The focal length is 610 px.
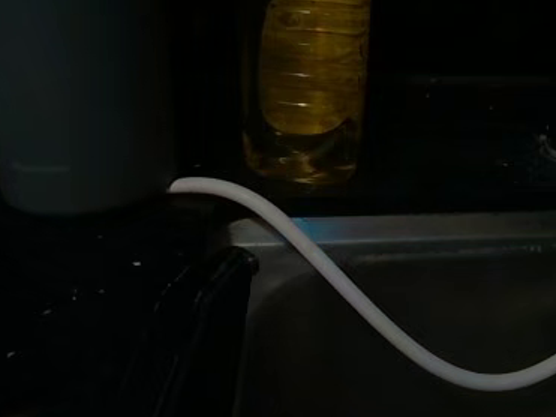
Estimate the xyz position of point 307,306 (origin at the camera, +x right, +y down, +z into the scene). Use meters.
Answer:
(0.019, 0.061, 0.382)

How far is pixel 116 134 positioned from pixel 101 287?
0.300 ft

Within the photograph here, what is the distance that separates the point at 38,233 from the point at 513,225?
0.300m

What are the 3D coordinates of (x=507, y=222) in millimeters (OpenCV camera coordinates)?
(159, 10, 408)

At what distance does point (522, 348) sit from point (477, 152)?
0.500ft

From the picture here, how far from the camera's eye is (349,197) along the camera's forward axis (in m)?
0.415

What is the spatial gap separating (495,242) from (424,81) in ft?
0.461

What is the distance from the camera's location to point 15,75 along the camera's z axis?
0.337 meters

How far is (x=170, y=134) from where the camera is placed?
39.8cm

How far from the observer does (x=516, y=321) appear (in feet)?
1.404

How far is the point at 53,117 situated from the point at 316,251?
0.553 ft

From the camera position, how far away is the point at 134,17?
342mm

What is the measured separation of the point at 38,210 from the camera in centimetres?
37.6

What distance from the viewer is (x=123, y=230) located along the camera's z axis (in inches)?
14.60

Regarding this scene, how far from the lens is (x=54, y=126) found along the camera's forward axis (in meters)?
0.350

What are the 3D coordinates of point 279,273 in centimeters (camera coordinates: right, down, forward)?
(0.2, 4.0, 38.3)

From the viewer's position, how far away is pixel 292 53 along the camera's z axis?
40.0cm

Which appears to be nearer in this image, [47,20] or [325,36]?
[47,20]

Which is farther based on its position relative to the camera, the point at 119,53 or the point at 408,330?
the point at 408,330

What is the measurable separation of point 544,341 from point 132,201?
308 mm

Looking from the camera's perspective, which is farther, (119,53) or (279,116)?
(279,116)
